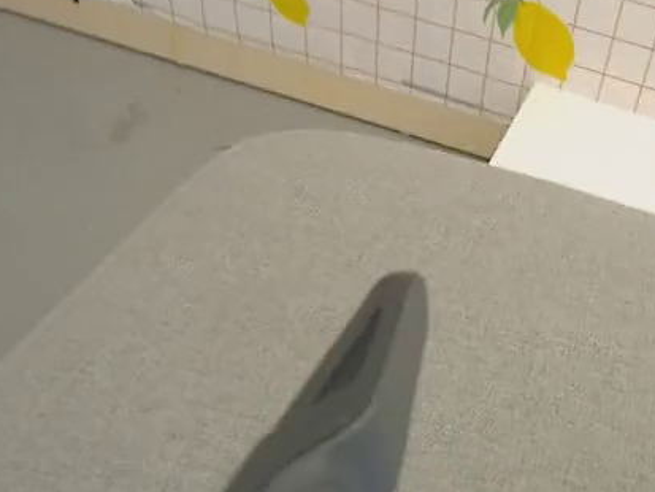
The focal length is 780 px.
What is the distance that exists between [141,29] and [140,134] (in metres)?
0.181

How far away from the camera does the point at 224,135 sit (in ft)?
3.565

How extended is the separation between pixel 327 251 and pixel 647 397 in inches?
7.19

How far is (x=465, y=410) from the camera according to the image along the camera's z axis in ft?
1.111

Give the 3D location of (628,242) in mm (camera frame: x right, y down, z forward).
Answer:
(171, -3, 423)

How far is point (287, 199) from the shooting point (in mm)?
467

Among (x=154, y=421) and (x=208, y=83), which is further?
(x=208, y=83)

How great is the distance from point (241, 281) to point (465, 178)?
150mm

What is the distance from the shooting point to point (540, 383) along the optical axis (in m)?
0.346

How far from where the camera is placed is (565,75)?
36.06 inches

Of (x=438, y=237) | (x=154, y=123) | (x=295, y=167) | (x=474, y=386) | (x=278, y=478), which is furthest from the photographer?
(x=154, y=123)

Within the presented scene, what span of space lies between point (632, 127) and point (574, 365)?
0.618 meters

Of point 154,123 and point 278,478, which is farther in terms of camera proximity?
point 154,123

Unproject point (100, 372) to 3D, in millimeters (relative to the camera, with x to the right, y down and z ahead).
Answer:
(-96, 55, 379)

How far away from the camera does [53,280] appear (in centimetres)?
92.3

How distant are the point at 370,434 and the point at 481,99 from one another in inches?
37.46

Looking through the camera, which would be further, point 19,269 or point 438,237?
point 19,269

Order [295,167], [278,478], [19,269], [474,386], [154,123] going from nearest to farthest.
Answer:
[278,478]
[474,386]
[295,167]
[19,269]
[154,123]

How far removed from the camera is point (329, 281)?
15.99 inches

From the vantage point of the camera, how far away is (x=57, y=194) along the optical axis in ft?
3.357

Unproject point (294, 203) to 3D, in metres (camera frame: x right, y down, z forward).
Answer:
(-0.017, -0.025, 0.463)

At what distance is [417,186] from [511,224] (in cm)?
6.4

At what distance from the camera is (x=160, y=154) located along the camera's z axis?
3.511 feet
